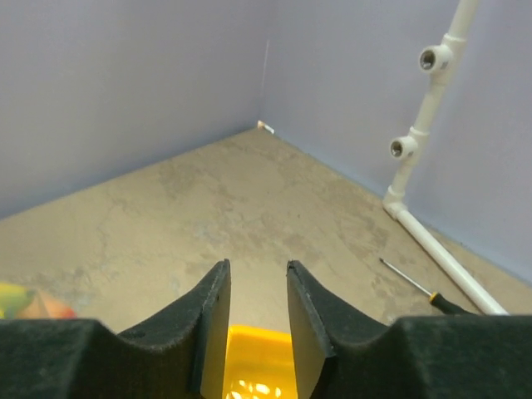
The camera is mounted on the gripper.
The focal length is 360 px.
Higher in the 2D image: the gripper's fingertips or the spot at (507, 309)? the gripper's fingertips
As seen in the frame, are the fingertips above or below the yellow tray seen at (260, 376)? above
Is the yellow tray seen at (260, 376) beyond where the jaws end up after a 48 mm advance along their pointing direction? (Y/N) Y
